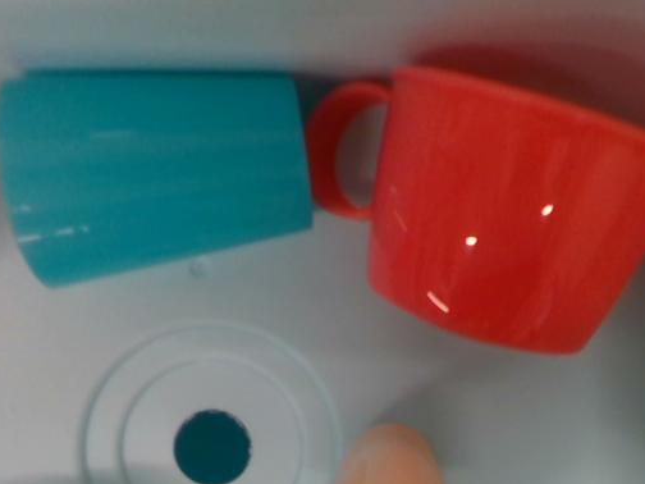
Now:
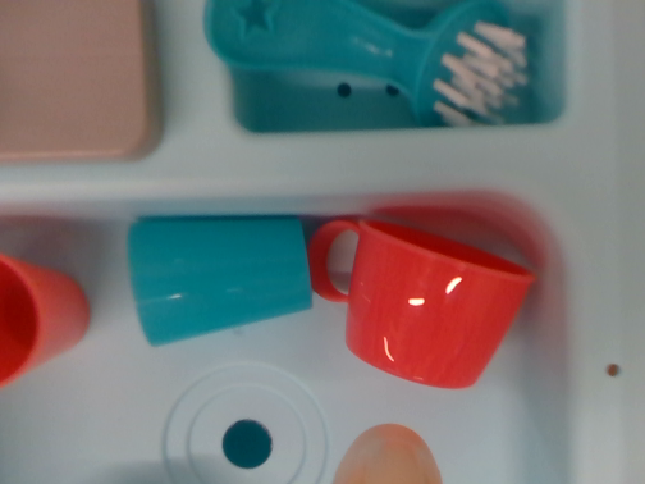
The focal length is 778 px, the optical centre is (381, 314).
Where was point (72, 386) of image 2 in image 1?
out of view
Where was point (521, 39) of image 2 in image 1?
out of view
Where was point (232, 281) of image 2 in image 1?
[175, 171]
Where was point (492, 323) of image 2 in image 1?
[622, 236]
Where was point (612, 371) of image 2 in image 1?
out of view
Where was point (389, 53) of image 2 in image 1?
out of view
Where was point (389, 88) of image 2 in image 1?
out of view
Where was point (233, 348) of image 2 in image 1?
[190, 300]
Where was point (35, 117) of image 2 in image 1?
out of view
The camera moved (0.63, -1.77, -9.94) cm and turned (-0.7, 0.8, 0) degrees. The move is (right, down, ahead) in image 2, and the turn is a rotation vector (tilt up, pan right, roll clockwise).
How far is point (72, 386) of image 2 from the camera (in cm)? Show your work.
Same point in image 1: out of view, so can't triangulate
Depth ≈ 27.5 cm
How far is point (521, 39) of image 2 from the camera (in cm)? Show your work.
Same point in image 1: out of view, so can't triangulate
Depth ≈ 22.7 cm
